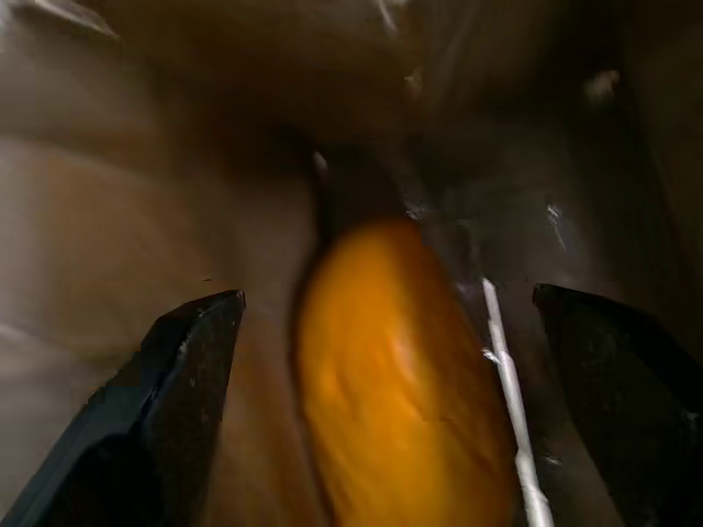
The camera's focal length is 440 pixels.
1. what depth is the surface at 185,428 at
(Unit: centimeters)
The surface at 185,428 appears at a camera distance of 6.9 centimeters.
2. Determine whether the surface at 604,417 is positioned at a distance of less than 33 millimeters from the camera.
No.
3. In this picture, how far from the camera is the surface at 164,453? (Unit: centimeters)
The camera is separated from the surface at 164,453 by 6.3 centimeters.
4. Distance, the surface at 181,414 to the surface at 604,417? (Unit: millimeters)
The 3D distance between the surface at 181,414 and the surface at 604,417 comes to 73 millimeters.
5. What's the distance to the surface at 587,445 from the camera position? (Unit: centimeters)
In camera coordinates, the surface at 587,445 has a depth of 8.0 centimeters.
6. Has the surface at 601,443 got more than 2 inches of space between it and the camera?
Yes.
